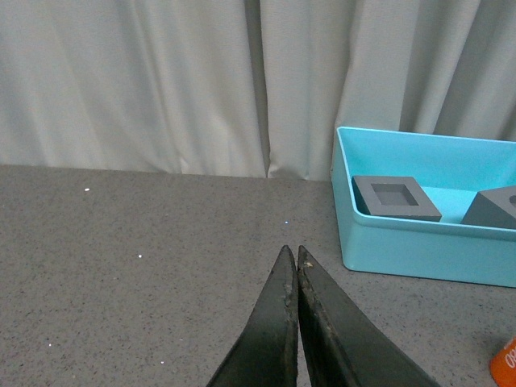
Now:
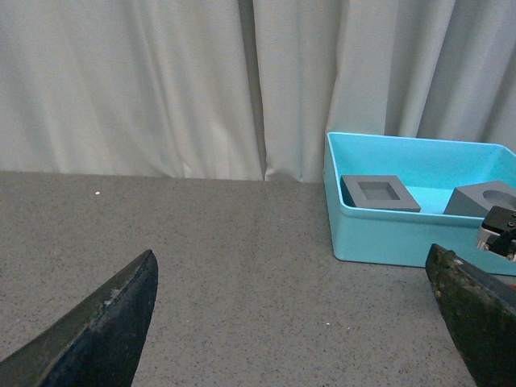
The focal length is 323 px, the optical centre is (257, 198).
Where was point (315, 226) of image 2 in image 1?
[322, 231]
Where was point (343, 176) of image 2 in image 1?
[354, 178]
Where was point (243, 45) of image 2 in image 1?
[247, 29]
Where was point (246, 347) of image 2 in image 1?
hidden
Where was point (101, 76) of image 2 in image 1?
[89, 61]
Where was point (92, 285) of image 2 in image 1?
[76, 296]
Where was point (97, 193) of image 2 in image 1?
[87, 189]
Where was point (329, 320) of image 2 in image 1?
hidden
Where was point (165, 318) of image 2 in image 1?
[156, 336]
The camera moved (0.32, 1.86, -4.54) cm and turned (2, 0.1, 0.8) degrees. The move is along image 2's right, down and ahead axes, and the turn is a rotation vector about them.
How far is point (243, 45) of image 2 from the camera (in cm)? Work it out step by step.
Match in image 1: (247, 29)
Lens distortion: small
Without the rotation = (247, 29) rotated by (-2, -0.1, -0.8) degrees = (244, 43)
Parallax in y = 43 - 45 = -2 px, too small to triangulate
Depth: about 53.1 cm
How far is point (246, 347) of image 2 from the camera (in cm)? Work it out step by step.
Match in image 1: hidden, so can't triangulate
Depth: about 35.9 cm
